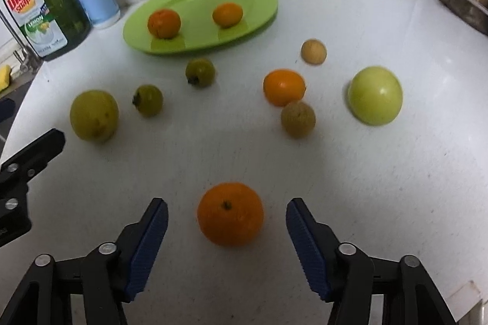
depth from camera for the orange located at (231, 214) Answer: roughly 125mm
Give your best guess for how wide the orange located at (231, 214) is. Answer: roughly 39mm
